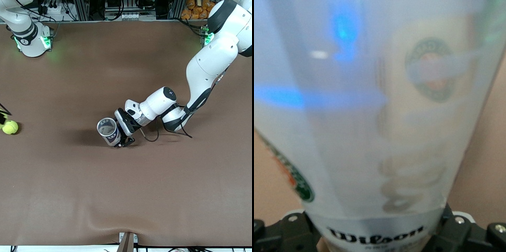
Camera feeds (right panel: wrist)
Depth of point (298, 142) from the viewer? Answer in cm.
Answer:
9.3 centimeters
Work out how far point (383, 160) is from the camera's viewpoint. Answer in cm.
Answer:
9.6 centimeters
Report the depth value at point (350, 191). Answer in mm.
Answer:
93 millimeters
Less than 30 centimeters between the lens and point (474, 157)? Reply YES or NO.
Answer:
YES
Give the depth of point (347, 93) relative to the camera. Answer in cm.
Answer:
9.4 centimeters
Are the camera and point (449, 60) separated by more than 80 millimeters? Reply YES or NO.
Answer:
YES
